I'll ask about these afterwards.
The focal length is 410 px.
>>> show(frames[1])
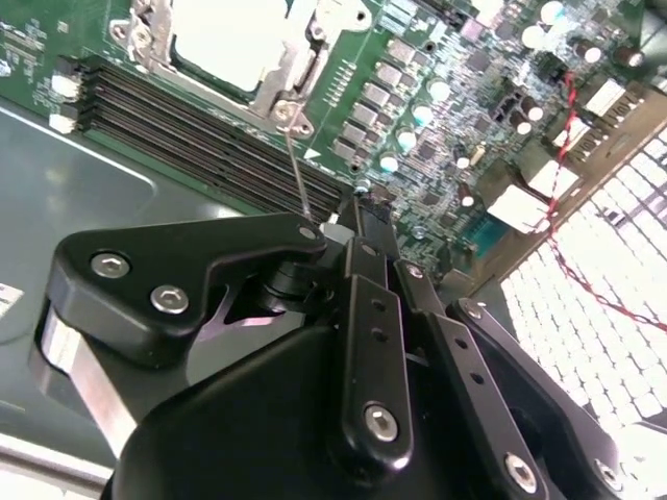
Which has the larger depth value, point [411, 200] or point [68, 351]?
point [411, 200]

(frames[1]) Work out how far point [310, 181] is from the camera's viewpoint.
219mm

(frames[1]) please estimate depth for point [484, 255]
222mm

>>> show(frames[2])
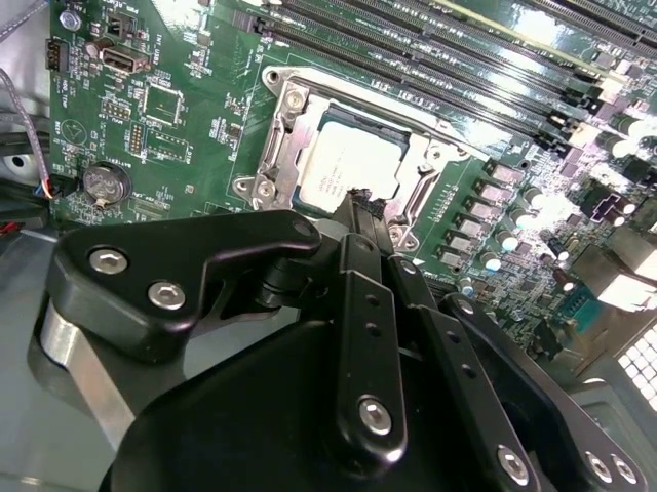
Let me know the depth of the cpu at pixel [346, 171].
193mm

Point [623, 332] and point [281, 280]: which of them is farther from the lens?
point [623, 332]

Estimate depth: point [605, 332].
219mm

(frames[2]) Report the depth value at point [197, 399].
63mm

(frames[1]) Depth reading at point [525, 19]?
165mm

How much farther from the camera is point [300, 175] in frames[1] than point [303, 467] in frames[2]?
157mm

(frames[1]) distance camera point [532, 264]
186mm

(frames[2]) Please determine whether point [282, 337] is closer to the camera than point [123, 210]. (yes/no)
yes

